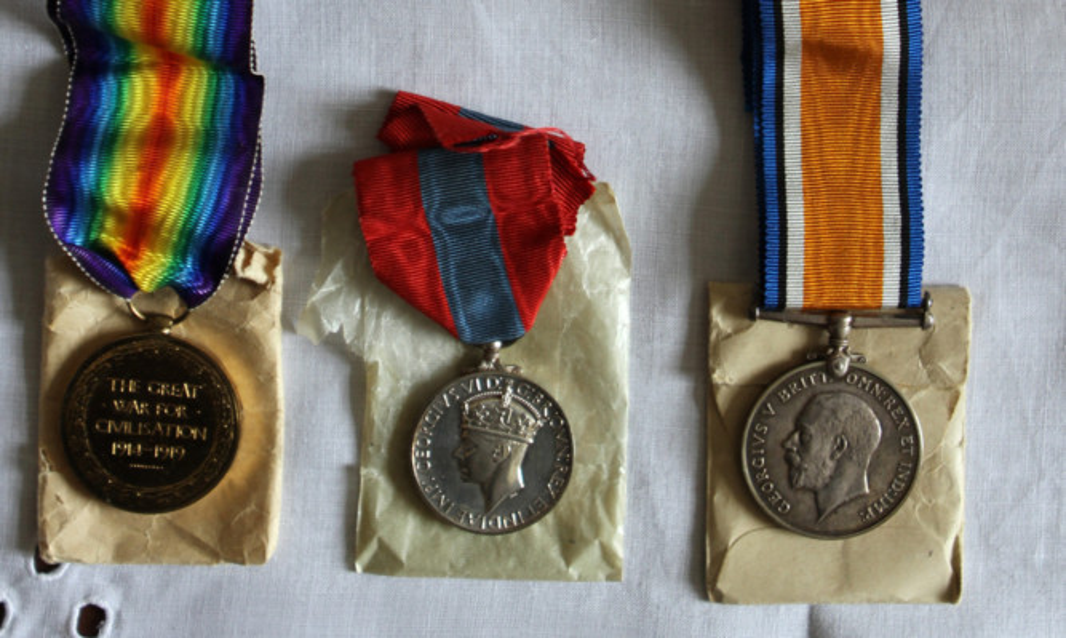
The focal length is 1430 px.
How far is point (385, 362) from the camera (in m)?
0.289
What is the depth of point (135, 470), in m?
0.285
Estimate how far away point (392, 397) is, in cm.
28.9
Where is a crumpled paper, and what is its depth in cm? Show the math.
Location: (435, 360)
Edges: (352, 194), (547, 578)
Size in pixels = √((547 - 352)² + (578 - 194)²) = 431 px
Real size ≈ 8.7 cm
Depth = focal length · real size / size in pixels = 1430 · 8.7 / 431 = 28.9 cm
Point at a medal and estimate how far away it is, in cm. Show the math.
Location: (480, 291)
Edges: (454, 106), (502, 531)
Size in pixels = √((502 - 454)² + (531 - 106)²) = 428 px
Real size ≈ 8.5 cm
Depth = focal length · real size / size in pixels = 1430 · 8.5 / 428 = 28.4 cm
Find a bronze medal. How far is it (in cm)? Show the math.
Location: (151, 422)
Edges: (101, 349), (198, 498)
Size in pixels = √((198 - 101)² + (498 - 349)²) = 178 px
Real size ≈ 3.6 cm
Depth = focal length · real size / size in pixels = 1430 · 3.6 / 178 = 28.9 cm
